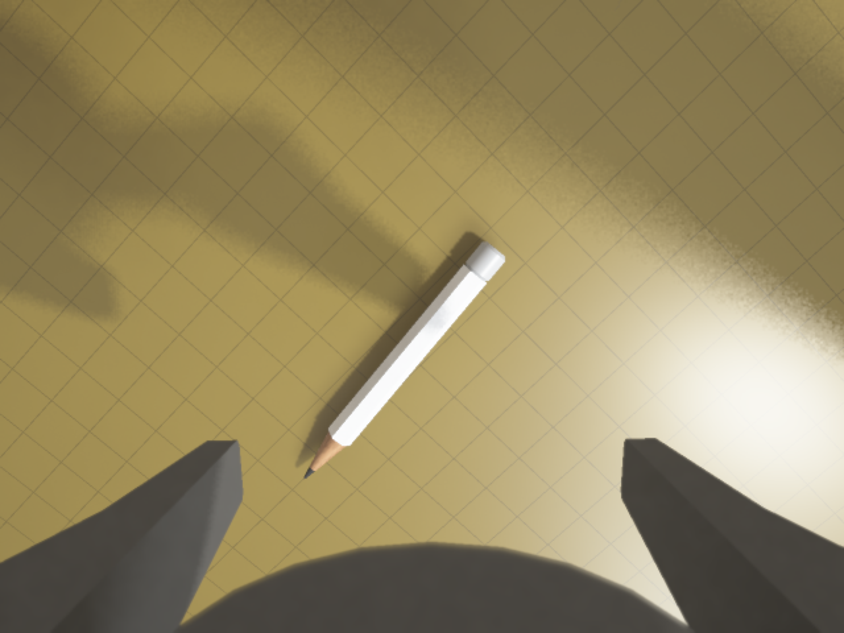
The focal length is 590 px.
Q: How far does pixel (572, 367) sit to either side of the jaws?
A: Right 5cm.
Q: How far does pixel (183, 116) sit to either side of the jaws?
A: Left 7cm.
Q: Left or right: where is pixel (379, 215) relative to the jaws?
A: Left.
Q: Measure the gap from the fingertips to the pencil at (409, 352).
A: About 6cm.
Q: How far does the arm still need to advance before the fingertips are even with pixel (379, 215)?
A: About 6cm.
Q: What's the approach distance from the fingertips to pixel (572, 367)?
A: About 6cm.
